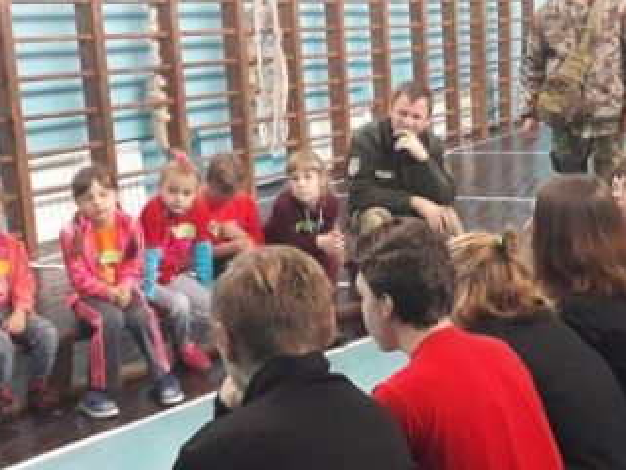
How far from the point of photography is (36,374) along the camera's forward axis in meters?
3.62

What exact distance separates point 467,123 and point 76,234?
6.57 meters

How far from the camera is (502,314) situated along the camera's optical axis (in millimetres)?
1713

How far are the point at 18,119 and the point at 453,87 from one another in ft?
15.5

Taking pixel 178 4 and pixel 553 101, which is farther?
pixel 178 4

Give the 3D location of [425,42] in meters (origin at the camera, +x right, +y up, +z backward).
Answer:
(0.92, 1.56, -8.88)

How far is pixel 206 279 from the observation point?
13.6ft

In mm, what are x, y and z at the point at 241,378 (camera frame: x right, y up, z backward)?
(-92, -192, -1487)

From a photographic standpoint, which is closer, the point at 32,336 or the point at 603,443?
the point at 603,443

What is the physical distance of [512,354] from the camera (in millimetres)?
1538

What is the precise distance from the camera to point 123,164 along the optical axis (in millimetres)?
6337

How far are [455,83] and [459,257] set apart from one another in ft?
25.8

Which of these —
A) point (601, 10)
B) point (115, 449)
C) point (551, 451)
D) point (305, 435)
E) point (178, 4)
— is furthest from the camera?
point (178, 4)

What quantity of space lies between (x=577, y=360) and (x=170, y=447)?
181 cm

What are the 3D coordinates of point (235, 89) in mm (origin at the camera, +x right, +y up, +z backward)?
(-466, 906, -7029)

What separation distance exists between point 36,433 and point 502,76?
305 inches

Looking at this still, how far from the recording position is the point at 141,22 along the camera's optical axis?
21.6 ft

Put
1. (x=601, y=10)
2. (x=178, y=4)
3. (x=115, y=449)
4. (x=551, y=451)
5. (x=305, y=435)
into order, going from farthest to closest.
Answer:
1. (x=178, y=4)
2. (x=601, y=10)
3. (x=115, y=449)
4. (x=551, y=451)
5. (x=305, y=435)

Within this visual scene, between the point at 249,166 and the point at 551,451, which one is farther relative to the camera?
the point at 249,166

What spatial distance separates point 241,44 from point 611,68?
3378 millimetres

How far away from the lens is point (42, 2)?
228 inches

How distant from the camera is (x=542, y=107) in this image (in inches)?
162

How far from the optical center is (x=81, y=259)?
3691 millimetres
